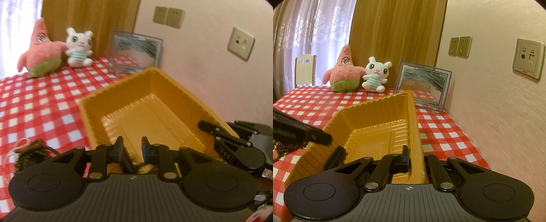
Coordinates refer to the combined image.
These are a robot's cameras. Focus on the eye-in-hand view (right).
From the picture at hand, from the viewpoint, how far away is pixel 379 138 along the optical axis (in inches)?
10.15

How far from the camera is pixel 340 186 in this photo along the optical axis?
0.049 meters

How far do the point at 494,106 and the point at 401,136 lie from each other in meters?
0.254

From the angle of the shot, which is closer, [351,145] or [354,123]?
[351,145]

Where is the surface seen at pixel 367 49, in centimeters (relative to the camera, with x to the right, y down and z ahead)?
(-22.4, -36.3, 58.6)

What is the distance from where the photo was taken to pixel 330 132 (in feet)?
0.746

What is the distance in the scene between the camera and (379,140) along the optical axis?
0.820ft

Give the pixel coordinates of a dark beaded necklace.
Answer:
[286,148]

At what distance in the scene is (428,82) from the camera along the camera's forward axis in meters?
0.496

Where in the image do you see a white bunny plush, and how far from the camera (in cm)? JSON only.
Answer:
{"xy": [376, 75], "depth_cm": 57.8}

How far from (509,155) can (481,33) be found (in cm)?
37.9

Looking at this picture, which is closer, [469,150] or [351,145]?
[351,145]

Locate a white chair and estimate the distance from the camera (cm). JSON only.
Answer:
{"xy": [304, 70], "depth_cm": 110.7}

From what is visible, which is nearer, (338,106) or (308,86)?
(338,106)

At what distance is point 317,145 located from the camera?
180mm

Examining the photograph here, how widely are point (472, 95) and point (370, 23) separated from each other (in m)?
0.610

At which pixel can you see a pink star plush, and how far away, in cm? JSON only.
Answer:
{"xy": [345, 73], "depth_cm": 51.5}

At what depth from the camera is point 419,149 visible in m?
0.109

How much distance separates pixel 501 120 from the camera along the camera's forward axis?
0.852ft

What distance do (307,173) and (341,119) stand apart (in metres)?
0.165

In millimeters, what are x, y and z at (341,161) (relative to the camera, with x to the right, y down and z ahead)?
(-126, 80, 204)
